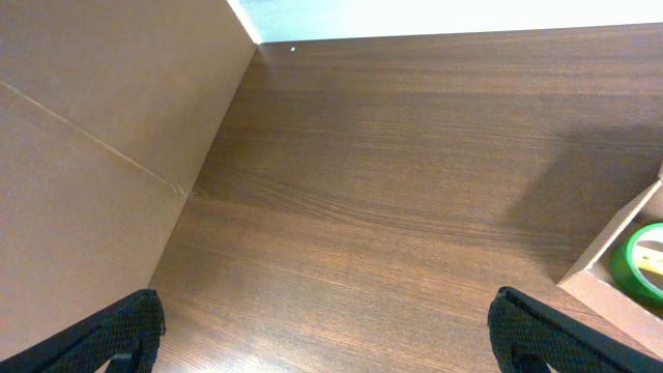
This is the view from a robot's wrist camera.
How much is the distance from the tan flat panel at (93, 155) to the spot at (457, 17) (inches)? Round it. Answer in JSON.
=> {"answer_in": 27}
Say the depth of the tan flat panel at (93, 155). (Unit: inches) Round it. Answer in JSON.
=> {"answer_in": 20}
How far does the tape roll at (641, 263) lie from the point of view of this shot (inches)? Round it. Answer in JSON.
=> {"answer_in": 16}
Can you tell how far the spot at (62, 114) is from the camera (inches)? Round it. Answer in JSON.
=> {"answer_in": 19}
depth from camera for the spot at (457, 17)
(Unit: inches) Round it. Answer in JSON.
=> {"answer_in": 25}
